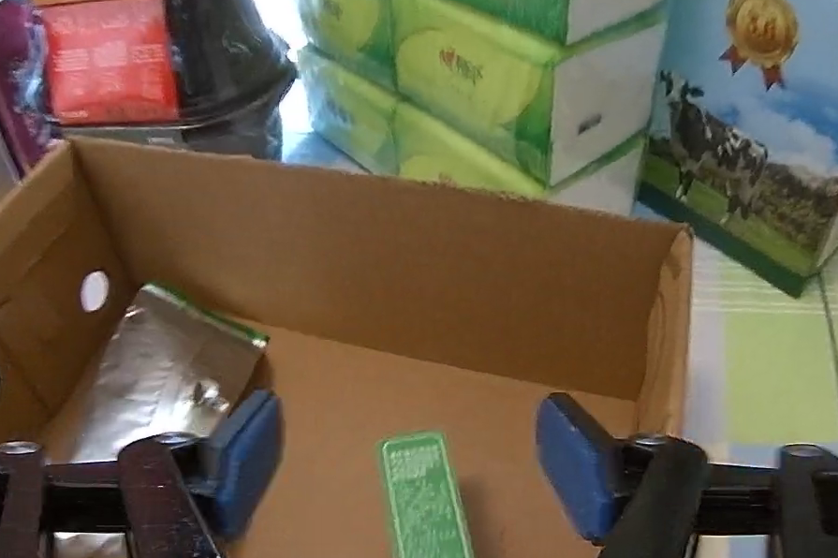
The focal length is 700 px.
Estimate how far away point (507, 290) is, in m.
0.328
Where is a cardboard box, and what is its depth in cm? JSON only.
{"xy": [793, 53], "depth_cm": 32.3}
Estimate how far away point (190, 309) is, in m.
0.392
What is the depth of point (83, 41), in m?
0.417
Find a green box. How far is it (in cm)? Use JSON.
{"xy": [549, 108], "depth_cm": 32.8}
